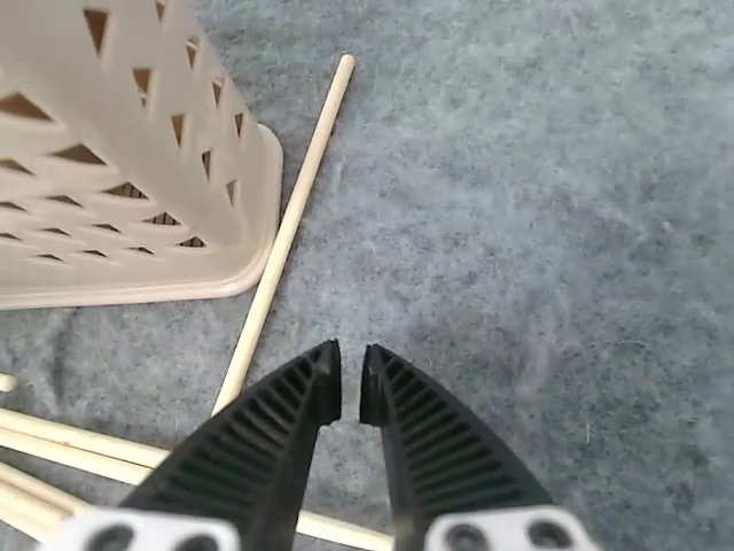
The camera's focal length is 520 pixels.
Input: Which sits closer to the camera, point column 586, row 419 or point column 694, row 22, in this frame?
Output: point column 586, row 419
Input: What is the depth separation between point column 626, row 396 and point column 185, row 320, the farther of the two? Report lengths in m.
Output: 0.048 m
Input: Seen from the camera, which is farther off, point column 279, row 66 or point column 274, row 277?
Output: point column 279, row 66
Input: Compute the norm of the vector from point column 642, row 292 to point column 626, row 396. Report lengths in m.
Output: 0.035 m
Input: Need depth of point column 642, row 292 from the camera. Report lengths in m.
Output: 0.172 m
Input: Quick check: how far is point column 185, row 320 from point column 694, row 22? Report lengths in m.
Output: 0.230 m
